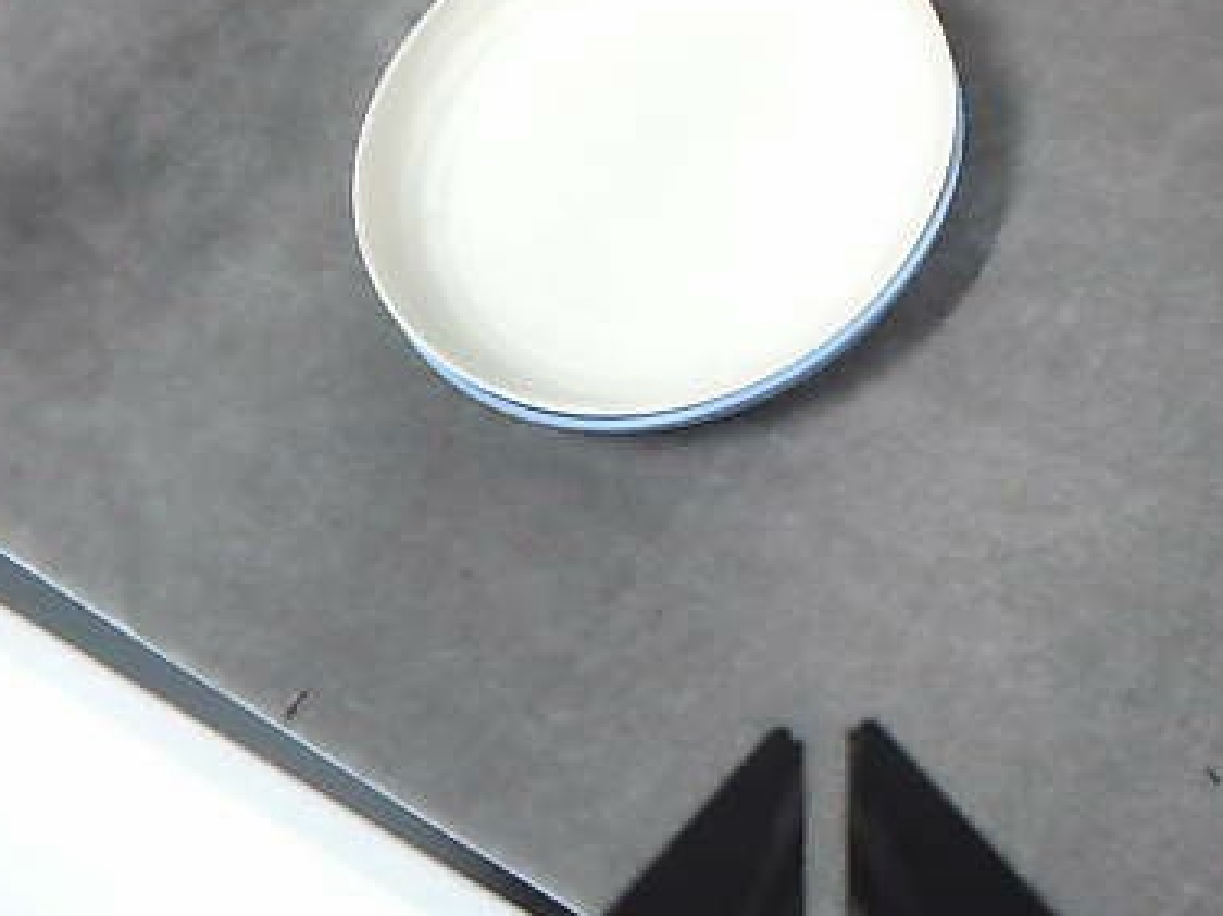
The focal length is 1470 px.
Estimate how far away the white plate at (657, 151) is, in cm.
47.5
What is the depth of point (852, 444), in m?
0.445
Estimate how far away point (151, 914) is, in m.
0.423
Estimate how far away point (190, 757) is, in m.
0.445
